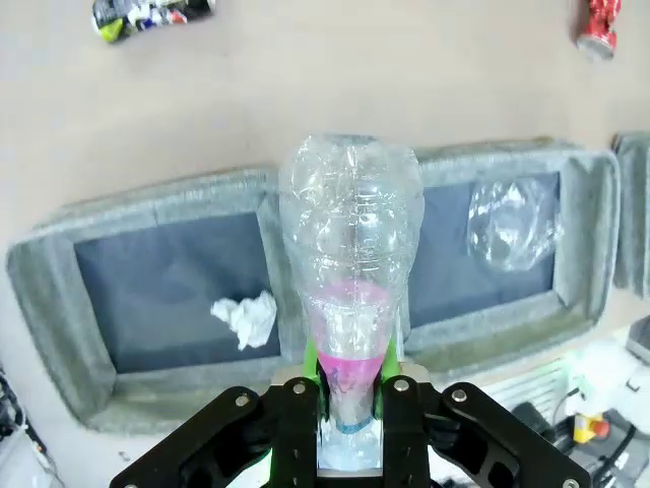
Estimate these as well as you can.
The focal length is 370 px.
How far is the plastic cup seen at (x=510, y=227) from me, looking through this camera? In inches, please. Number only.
14.7
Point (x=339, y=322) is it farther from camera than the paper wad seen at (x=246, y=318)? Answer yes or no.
No
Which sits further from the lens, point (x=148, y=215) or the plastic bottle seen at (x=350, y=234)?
point (x=148, y=215)
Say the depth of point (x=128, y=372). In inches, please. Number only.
14.7
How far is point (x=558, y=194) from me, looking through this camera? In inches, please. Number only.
15.1
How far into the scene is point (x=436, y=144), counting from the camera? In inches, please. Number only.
14.0
